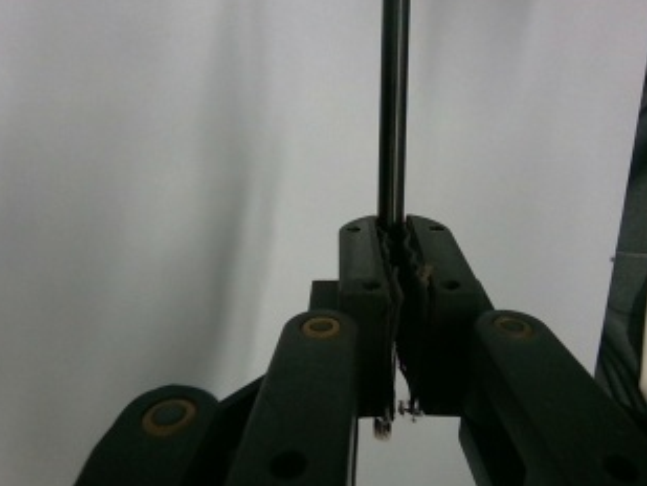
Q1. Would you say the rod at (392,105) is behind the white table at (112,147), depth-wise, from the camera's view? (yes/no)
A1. no

